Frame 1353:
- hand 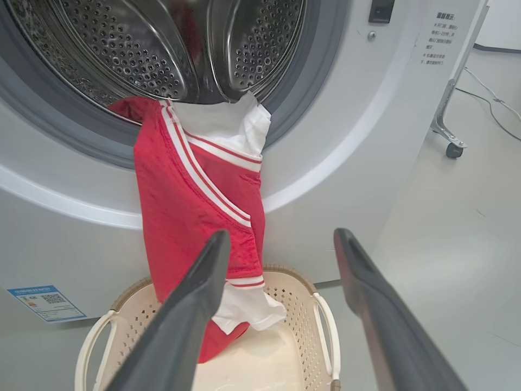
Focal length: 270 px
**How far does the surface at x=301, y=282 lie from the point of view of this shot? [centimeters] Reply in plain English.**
It's roughly 28cm from the lens.

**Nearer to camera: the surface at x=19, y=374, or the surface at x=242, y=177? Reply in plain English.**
Going with the surface at x=242, y=177.

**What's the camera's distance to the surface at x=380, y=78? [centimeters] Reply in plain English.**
It's 25cm away.

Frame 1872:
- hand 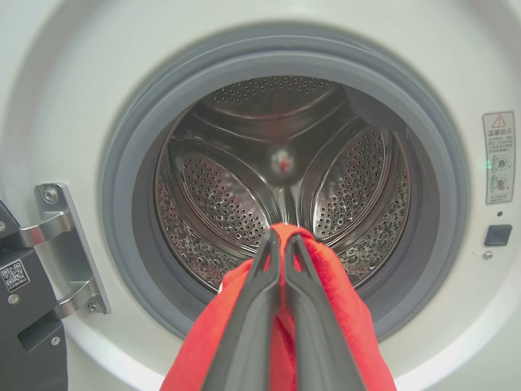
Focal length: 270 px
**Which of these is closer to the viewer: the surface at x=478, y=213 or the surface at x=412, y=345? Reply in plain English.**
The surface at x=478, y=213 is the nearer one.

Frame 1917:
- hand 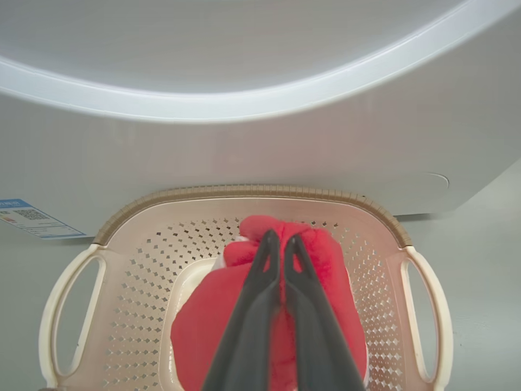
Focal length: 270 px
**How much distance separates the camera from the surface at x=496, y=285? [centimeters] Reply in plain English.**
Depth: 28cm.

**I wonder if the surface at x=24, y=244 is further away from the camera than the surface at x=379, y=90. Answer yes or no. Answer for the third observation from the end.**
yes

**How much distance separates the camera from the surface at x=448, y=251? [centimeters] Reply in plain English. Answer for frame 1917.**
29cm from the camera.

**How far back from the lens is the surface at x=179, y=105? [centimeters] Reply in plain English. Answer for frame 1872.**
It's roughly 19cm from the lens.

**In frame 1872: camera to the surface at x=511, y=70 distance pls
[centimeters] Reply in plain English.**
That's 17cm.

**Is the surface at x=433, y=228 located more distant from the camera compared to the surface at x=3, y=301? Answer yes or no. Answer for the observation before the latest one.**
yes

